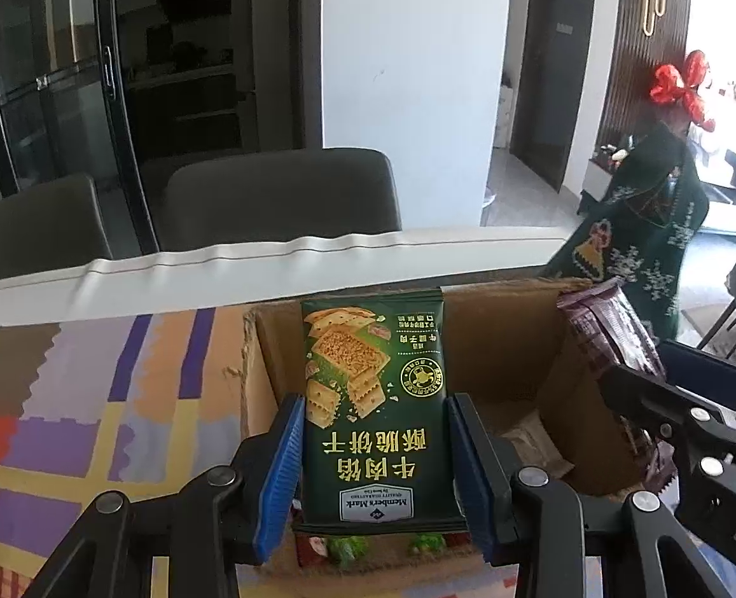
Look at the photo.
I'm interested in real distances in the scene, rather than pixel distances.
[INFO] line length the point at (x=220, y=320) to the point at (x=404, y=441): 37.5 centimeters.
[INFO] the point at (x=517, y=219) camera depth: 223.6 centimeters.
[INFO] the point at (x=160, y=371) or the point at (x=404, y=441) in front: The point at (x=404, y=441).
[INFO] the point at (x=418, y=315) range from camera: 13.5 centimeters.
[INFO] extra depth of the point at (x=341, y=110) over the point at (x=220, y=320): 71.9 centimeters.
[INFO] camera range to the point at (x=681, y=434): 8.9 centimeters.
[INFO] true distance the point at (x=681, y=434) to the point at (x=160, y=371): 43.0 centimeters.
